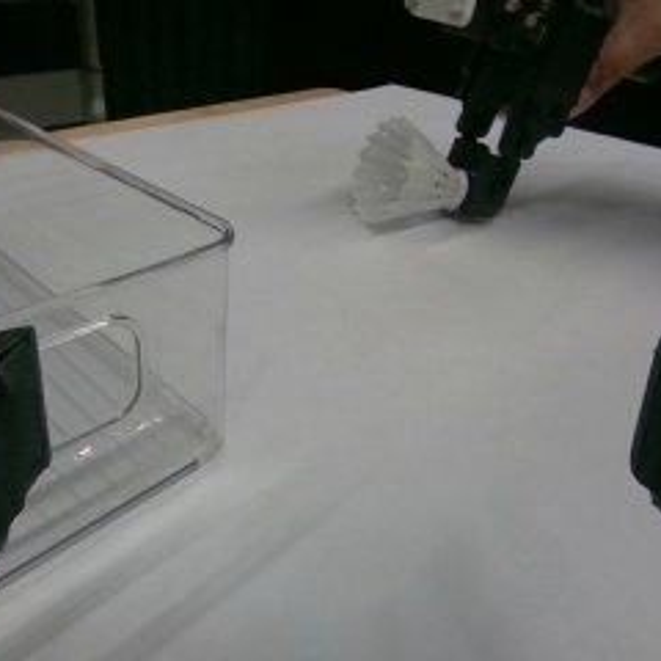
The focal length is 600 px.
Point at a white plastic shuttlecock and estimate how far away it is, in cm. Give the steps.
Position in the image: (406, 185)
Opposite edges: (356, 170), (464, 170)
Span in the image = 464 - 356 = 108 px
Physical span: about 6.6 cm
Distance = focal length * physical span / span in the image = 600 * 6.6 / 108 = 36.7 cm
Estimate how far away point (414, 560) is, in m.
0.172
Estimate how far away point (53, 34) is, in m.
1.699
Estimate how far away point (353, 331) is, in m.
0.267
